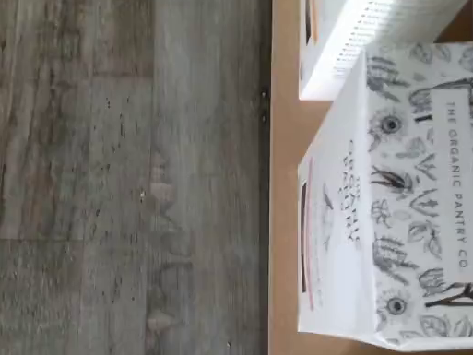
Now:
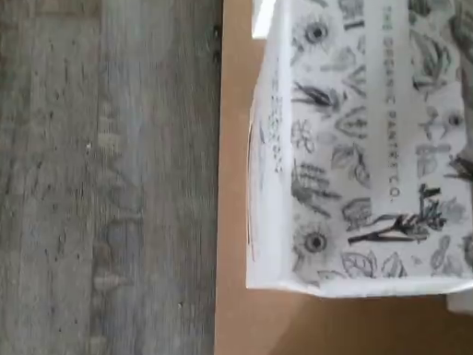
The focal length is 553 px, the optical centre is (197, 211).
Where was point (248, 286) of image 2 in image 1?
[300, 330]
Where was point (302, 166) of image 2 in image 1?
[382, 239]
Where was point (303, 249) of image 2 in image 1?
[386, 312]
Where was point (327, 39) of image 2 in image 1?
[400, 130]
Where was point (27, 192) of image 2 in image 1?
[86, 238]
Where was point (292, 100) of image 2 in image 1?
[371, 182]
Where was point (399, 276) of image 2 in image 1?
[469, 335]
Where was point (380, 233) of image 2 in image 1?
[452, 299]
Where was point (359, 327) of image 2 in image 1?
out of view
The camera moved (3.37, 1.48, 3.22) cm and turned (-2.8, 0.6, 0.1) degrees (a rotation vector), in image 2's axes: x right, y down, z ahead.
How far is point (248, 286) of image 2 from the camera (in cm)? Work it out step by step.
Same point in image 1: (300, 330)
Lens distortion: small
With the camera's turn undone = (300, 330) rotated by (2.8, -0.6, -0.1) degrees = (293, 302)
Shift in x = 293 − 248 = 45 px
Pixels from centre = 293 − 197 = 96 px
Depth = (focal length × move right − pixels from centre × move ahead) ÷ shift = (553 × 3.37 − 96 × 3.22) ÷ 45 = (1863.61 − 309.12) ÷ 45 = 1554.49 ÷ 45 = 34.5 cm
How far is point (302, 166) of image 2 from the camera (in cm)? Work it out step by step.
Same point in image 1: (382, 239)
Lens distortion: small
With the camera's turn undone = (382, 239) rotated by (2.8, -0.6, -0.1) degrees = (375, 212)
Shift in x = 375 − 302 = 73 px
Pixels from centre = 375 − 197 = 178 px
Depth = (focal length × move right − pixels from centre × move ahead) ÷ shift = (553 × 3.37 − 178 × 3.22) ÷ 73 = (1863.61 − 573.16) ÷ 73 = 1290.45 ÷ 73 = 17.7 cm
